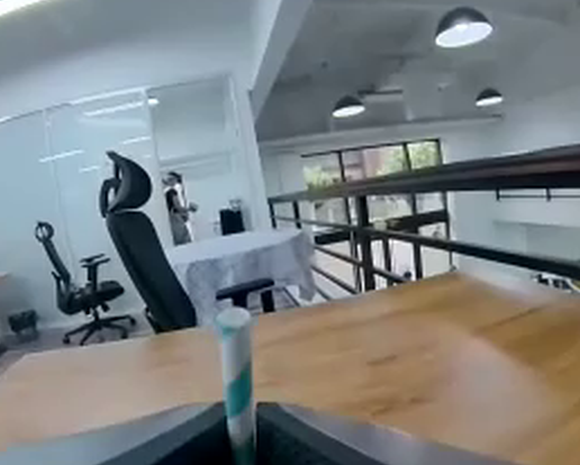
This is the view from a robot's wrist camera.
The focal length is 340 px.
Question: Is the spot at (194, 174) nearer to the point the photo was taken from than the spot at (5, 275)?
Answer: No.

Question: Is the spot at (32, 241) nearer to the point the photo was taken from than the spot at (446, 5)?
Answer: Yes.

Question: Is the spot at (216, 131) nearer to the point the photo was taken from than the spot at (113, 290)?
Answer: No.

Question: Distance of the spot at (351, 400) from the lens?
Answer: 0.36 m.

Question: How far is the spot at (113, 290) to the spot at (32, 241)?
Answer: 1.33 m.

